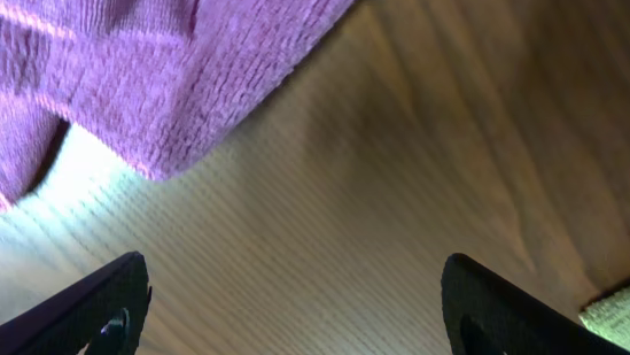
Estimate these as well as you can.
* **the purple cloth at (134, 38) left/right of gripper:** left
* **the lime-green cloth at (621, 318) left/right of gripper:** right
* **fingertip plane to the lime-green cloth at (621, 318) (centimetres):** 5.7
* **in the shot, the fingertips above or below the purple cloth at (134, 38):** below
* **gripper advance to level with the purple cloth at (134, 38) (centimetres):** 6.4
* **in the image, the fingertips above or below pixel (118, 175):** below
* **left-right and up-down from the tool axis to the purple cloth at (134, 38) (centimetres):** left: 5.6 / up: 5.1
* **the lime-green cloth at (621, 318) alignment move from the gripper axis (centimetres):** right: 16.0 / down: 7.9
